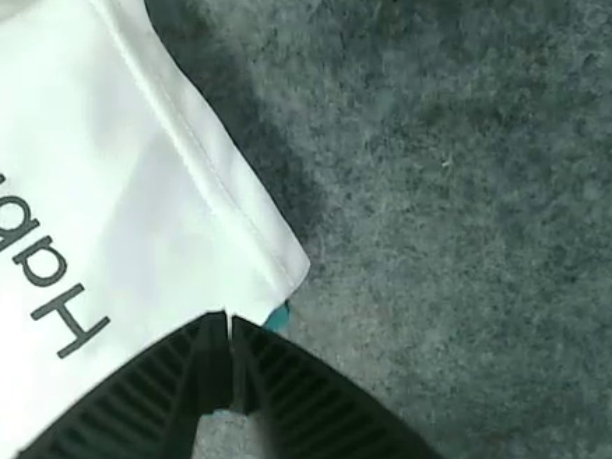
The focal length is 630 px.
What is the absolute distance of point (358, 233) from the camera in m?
0.238

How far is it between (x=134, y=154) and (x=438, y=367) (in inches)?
5.65

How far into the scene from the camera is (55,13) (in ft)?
0.559

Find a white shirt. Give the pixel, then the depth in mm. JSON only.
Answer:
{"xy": [32, 165], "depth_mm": 171}

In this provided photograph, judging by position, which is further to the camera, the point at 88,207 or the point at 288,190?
the point at 288,190

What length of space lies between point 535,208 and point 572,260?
0.080 ft

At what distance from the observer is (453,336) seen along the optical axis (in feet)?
0.810

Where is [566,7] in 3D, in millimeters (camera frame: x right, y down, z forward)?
(90, -77, 224)

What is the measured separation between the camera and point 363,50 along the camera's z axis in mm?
225

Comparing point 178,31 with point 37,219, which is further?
point 178,31

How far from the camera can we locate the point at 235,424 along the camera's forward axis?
0.249m

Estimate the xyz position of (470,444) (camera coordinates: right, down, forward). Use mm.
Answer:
(65, 85, 256)

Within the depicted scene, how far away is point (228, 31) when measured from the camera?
0.222 meters

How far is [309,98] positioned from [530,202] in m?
0.090

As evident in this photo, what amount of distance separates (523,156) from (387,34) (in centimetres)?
6.6

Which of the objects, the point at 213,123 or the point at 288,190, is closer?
the point at 213,123

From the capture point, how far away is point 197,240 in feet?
0.629

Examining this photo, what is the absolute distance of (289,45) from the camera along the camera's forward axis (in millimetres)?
223
